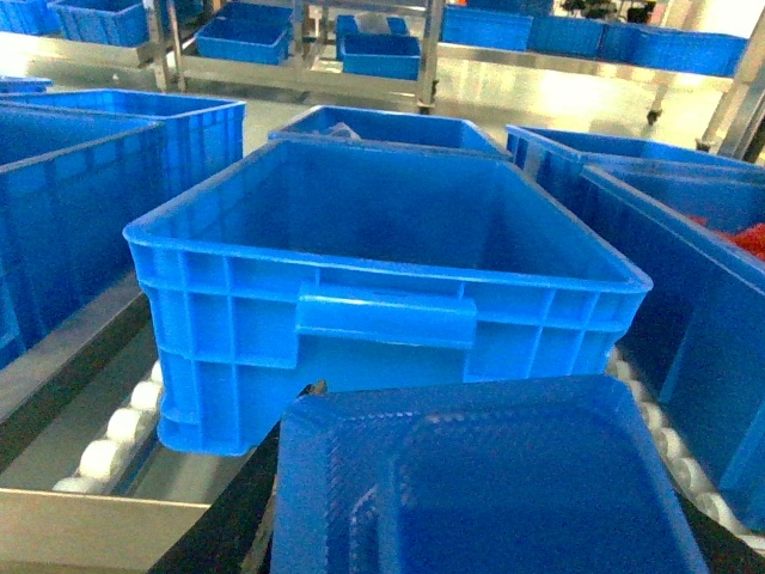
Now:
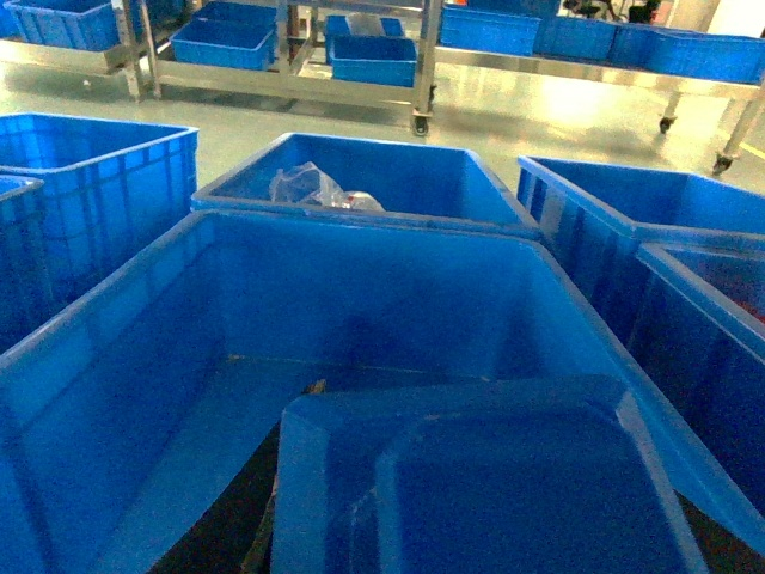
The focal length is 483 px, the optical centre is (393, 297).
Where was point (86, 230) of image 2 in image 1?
[179, 165]
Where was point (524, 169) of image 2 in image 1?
[510, 134]
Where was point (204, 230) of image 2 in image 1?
[281, 151]
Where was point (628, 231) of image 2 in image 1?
[576, 158]
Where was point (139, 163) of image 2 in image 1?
[210, 122]
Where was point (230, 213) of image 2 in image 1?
[298, 141]
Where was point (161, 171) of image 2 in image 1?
[222, 132]
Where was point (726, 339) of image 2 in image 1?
[625, 208]
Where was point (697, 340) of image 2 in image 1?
[612, 216]
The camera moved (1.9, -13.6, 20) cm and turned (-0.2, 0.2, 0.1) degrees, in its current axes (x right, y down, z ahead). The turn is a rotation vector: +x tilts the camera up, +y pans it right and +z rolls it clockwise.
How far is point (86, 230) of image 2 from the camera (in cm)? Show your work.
Same point in image 1: (179, 165)
Lens distortion: small
Without the rotation = (179, 165) rotated by (0.2, -0.2, -0.1) degrees = (177, 163)
Parallax in x = 177 - 86 = 91 px
Pixels from centre = 177 - 393 = -216 px
Depth = (focal length * move right - pixels from centre * move ahead) / parallax = (483 * 1.9 - (-216) * 20) / 91 = (917.7 - (-4320)) / 91 = 5237.7 / 91 = 57.6 cm
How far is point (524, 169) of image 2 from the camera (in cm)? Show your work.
Same point in image 1: (510, 134)
Lens distortion: small
Without the rotation = (510, 134) rotated by (0.2, -0.2, -0.1) degrees = (508, 132)
Parallax in y = 132 - 169 = -37 px
Pixels from centre = 132 - 297 = -165 px
Depth = (focal length * move down - pixels from centre * move ahead) / parallax = (483 * (-13.6) - (-165) * 20) / (-37) = (-6568.8 - (-3300)) / (-37) = -3268.8 / (-37) = 88.3 cm
